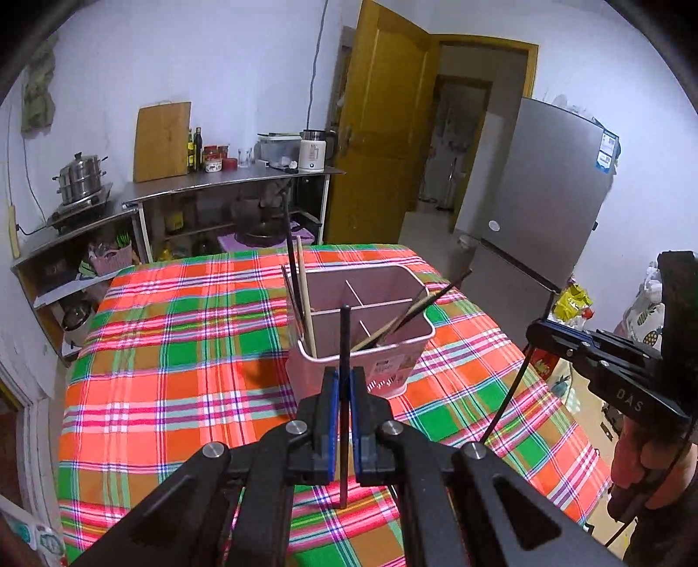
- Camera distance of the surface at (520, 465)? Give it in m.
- Roughly 0.25 metres from the viewpoint.
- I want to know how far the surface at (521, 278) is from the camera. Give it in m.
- 1.05 metres.
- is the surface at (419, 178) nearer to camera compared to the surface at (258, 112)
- no
